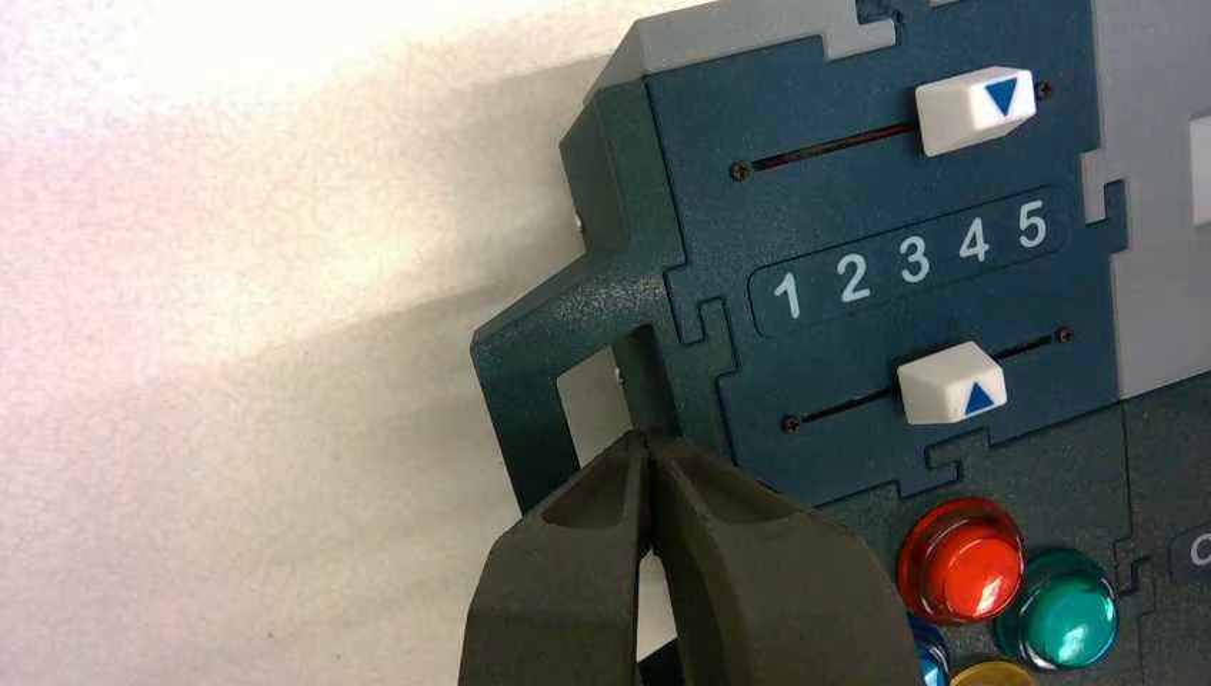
Width-wise, the top switch at [973, 106] comes in at 1.3 centimeters.
The camera is separated from the top switch at [973, 106] by 11.5 centimeters.
